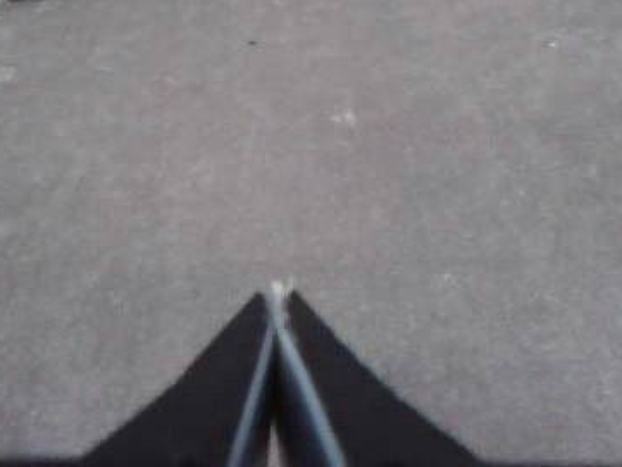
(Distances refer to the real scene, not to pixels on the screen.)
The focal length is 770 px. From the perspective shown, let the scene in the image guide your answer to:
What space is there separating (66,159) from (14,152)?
28 millimetres

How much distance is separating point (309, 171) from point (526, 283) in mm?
114

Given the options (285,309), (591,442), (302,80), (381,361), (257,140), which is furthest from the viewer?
(302,80)

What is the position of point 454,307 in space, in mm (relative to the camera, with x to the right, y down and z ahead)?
(55, 28, 304)

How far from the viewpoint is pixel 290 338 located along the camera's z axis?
0.111 metres

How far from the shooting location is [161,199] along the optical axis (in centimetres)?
35.4

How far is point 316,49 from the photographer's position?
0.478 m

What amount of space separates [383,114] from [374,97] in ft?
0.061

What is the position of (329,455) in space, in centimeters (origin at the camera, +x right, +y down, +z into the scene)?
(0.2, 2.3, 8.4)

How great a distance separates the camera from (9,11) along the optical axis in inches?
20.47

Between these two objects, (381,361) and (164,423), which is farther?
(381,361)

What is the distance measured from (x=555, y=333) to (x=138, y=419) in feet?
0.769

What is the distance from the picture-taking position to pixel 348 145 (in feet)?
1.284

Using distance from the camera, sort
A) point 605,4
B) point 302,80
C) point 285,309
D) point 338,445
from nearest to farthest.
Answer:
point 338,445 → point 285,309 → point 302,80 → point 605,4

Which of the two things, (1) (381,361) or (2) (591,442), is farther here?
(1) (381,361)

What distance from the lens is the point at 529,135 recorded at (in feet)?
1.315

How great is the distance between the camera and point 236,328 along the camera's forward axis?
11.3cm

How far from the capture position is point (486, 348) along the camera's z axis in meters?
0.288

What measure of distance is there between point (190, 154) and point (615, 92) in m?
0.241

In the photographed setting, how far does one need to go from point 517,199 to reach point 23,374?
0.222 m

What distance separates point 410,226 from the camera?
1.122ft

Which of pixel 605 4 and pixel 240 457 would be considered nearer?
pixel 240 457

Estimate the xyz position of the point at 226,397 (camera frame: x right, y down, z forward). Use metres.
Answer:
(-0.010, 0.019, 0.093)
